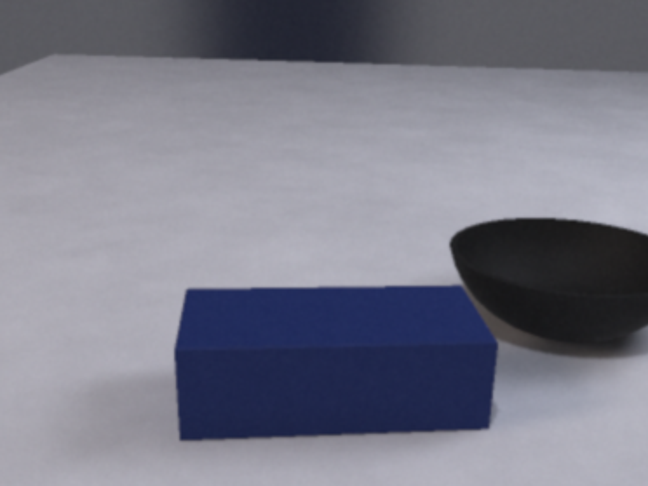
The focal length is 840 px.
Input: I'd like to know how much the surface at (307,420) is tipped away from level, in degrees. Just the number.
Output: 90
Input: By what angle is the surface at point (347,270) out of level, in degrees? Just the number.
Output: 0
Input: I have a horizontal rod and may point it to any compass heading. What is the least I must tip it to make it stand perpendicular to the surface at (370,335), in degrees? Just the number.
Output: 89
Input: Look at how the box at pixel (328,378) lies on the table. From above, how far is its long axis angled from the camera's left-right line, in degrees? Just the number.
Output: 4
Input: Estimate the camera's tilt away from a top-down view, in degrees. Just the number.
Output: 72
